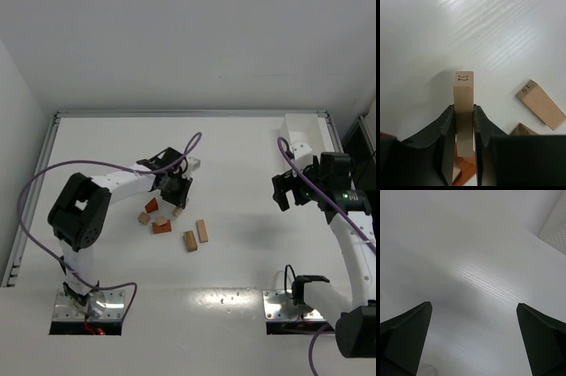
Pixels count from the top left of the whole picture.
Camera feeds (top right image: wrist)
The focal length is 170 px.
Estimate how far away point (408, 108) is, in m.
0.17
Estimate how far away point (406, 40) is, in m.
0.14
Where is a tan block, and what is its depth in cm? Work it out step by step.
Position in the image: (541, 104)
Edges: (534, 113), (549, 97)
Apparent span = √((549 − 534)² + (113 − 97)²) = 22 px
Real span ≈ 2.5 cm
Depth = focal length × real span / apparent span = 170 × 2.5 / 22 = 19.3 cm
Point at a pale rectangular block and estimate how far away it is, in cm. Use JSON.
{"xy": [463, 89], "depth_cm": 11.9}
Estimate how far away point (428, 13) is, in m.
0.14
